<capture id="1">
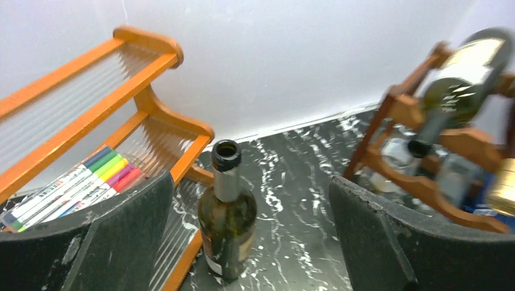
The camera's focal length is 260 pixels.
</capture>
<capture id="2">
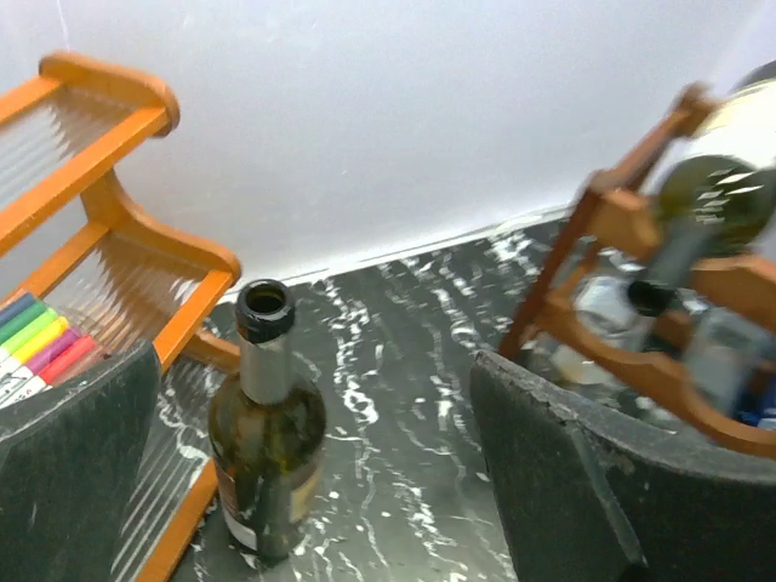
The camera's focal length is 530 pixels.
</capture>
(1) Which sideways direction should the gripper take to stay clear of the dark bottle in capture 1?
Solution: Left.
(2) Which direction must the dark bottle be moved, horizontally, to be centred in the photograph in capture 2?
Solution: Left.
